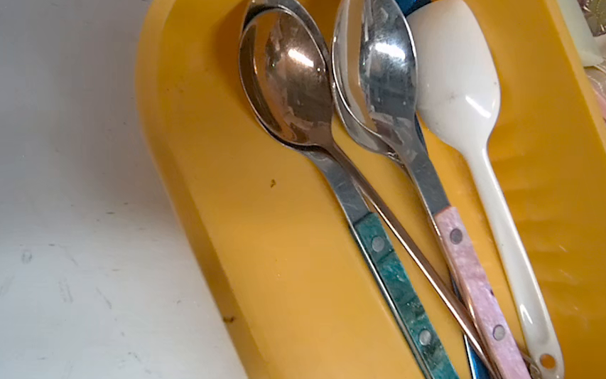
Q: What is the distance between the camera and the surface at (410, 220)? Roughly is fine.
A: Looks like 23 centimeters.
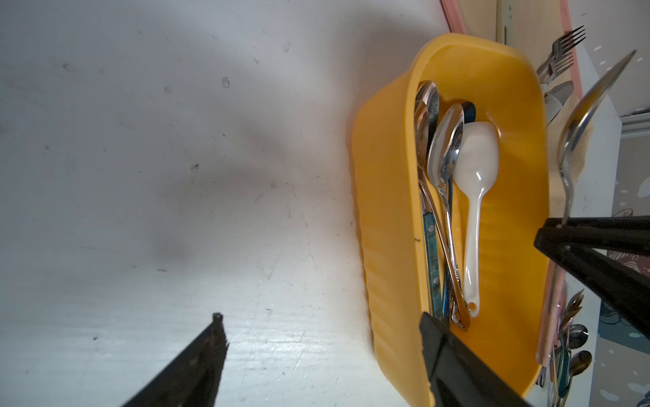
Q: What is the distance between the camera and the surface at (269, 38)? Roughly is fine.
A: Looks like 14 centimeters.
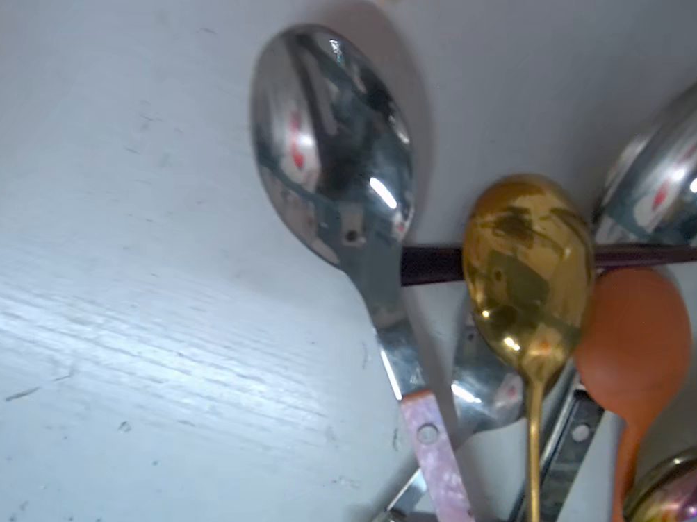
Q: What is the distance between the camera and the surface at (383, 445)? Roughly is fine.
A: Looks like 16 centimeters.
